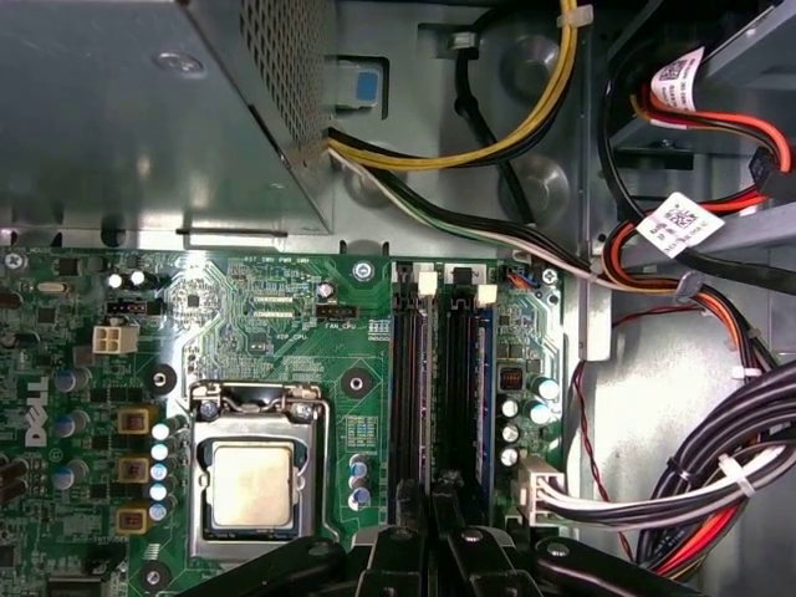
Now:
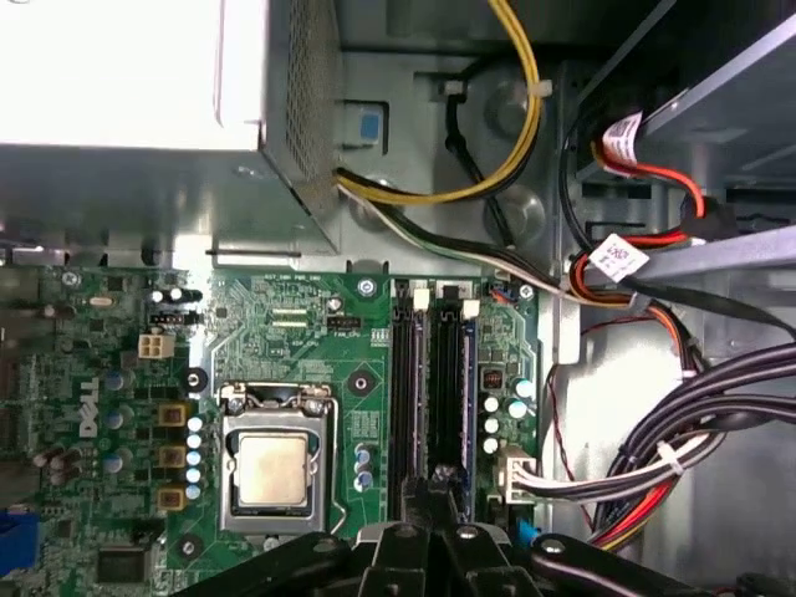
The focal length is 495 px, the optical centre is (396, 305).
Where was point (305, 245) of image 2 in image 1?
[292, 222]
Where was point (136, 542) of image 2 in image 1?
[89, 572]
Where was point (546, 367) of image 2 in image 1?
[572, 365]
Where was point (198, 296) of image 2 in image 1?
[165, 282]
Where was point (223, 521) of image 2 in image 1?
[194, 546]
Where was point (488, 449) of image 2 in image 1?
[506, 461]
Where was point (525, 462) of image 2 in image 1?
[551, 477]
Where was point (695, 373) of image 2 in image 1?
[761, 372]
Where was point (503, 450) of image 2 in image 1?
[523, 462]
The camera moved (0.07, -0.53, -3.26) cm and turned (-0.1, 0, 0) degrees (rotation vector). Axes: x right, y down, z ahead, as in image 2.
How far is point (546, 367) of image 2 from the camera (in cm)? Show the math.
Match in image 1: (572, 365)
Lens distortion: small
Without the rotation = (572, 365) rotated by (0.1, 0, 0) degrees = (572, 364)
Disparity in x = 572 - 546 = 26 px
Pixels from centre = 572 - 396 = 176 px
Depth = (focal length · move right - pixels from centre · move ahead) / disparity = (495 · 0.07 - 176 · (-3.26)) / 26 = (34.65 - (-573.76)) / 26 = 608.41 / 26 = 23.4 cm
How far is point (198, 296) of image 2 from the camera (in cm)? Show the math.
Match in image 1: (165, 282)
Lens distortion: small
Without the rotation = (165, 282) rotated by (0.1, 0, 0) degrees = (165, 281)
Disparity in x = 165 - 198 = -33 px
Pixels from centre = 165 - 396 = -231 px
Depth = (focal length · move right - pixels from centre · move ahead) / disparity = (495 · 0.07 - (-231) · (-3.26)) / (-33) = (34.65 - 753.06) / (-33) = -718.41 / (-33) = 21.8 cm
